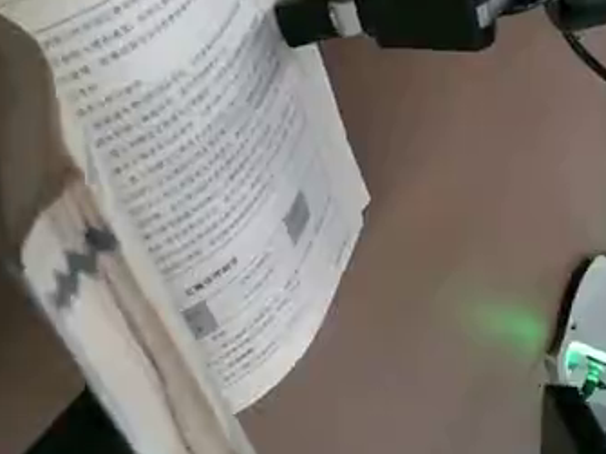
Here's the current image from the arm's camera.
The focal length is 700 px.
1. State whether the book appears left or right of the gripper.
Left.
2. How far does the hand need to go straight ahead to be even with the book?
9.7 cm.
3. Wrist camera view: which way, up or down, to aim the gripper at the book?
Up.
